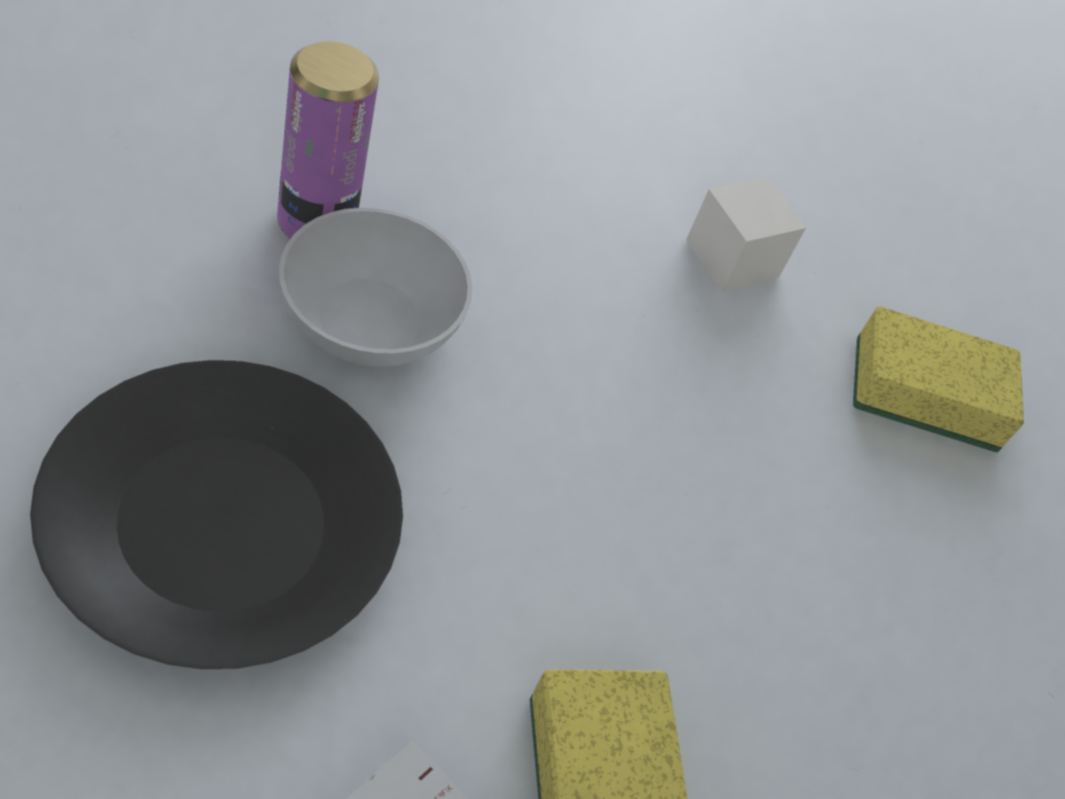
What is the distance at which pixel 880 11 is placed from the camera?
3.846ft

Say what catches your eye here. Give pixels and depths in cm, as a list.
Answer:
- can [325,132]: 76.3 cm
- sponge [938,379]: 85.0 cm

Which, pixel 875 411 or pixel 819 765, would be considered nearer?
pixel 819 765

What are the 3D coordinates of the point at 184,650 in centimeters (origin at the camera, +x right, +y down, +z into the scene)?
(-17.5, 12.6, 64.0)

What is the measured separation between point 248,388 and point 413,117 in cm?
29.5

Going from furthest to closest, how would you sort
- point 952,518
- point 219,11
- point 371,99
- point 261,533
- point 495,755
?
point 219,11
point 952,518
point 371,99
point 261,533
point 495,755

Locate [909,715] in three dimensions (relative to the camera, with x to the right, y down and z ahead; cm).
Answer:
(21.7, 18.2, 73.2)

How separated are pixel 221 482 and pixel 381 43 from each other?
1.391ft

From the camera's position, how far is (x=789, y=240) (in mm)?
891

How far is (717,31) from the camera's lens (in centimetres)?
109.7

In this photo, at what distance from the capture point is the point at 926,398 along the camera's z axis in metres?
0.843

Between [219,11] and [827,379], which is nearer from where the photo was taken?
[827,379]

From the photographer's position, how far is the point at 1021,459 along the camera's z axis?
0.872m

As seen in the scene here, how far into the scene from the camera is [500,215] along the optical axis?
904 mm

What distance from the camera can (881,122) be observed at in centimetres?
107.0

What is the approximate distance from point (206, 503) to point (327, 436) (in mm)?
79

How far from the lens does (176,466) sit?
2.361ft

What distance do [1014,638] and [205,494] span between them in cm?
49.3
